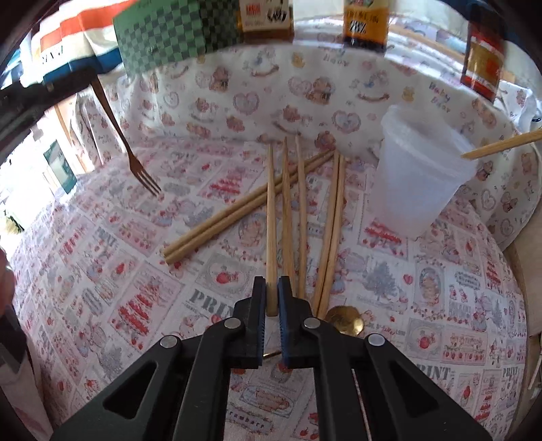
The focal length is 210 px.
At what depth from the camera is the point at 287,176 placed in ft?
0.739

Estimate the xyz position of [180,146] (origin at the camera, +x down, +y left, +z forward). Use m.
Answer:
(-0.139, 0.153, 0.306)

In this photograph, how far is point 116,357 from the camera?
0.113 metres

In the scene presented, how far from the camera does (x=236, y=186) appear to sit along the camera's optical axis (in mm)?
232

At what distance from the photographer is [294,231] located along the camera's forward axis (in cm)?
18.9

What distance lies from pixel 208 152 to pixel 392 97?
0.850ft

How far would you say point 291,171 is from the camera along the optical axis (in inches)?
9.30

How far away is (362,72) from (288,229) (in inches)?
7.67

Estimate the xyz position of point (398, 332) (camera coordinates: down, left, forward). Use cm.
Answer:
(8.1, -9.9, 12.5)

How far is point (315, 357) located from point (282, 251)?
0.112 m

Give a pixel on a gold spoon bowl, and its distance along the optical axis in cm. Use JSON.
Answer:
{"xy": [346, 321], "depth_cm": 12.0}

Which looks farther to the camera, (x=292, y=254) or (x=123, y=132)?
(x=123, y=132)

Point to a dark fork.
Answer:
(136,159)

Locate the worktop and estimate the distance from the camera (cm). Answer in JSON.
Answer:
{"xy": [102, 271], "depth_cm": 16.4}

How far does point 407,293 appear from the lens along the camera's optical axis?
144 mm

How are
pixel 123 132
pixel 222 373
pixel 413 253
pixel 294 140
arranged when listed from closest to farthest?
1. pixel 222 373
2. pixel 413 253
3. pixel 294 140
4. pixel 123 132

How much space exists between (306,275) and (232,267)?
0.060 m

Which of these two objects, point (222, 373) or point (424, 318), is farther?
point (424, 318)

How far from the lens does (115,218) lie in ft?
0.692

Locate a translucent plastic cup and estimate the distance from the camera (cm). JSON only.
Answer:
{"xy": [418, 173], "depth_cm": 12.4}

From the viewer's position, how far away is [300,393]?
4.15 inches
